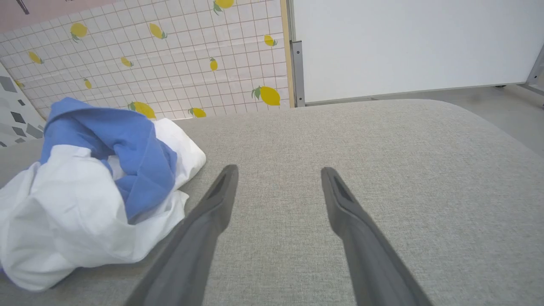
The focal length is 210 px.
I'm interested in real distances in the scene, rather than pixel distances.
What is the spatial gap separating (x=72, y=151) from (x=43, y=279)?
105 millimetres

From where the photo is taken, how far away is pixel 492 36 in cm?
86.0

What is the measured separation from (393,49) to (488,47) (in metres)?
0.428

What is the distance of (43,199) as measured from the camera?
0.432 ft

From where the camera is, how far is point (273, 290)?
0.151 m

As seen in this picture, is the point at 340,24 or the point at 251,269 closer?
the point at 251,269

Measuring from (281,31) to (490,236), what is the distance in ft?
2.558

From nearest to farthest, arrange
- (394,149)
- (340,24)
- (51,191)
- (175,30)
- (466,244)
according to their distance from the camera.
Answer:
1. (51,191)
2. (466,244)
3. (394,149)
4. (175,30)
5. (340,24)

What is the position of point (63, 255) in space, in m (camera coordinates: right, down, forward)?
(-0.151, 0.074, 0.143)

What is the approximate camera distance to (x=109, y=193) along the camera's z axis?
0.473 feet

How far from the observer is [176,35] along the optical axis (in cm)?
76.2

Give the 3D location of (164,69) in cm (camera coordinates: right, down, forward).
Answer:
(-44.0, -33.5, 83.7)

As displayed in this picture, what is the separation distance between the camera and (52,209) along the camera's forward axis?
0.131 metres

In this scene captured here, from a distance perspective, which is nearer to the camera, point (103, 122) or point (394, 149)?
point (103, 122)

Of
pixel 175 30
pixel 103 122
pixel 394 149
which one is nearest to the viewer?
pixel 103 122

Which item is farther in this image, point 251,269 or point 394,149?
point 394,149

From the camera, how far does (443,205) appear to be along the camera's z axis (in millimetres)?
194

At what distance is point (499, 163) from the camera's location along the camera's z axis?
0.237 meters

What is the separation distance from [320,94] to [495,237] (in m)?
0.964

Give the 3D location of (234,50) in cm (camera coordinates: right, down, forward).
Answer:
(-14.4, -38.4, 78.8)

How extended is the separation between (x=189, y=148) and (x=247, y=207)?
0.115 metres

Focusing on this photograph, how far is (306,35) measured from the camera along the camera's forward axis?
90.5 cm

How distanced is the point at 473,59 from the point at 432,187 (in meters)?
1.134
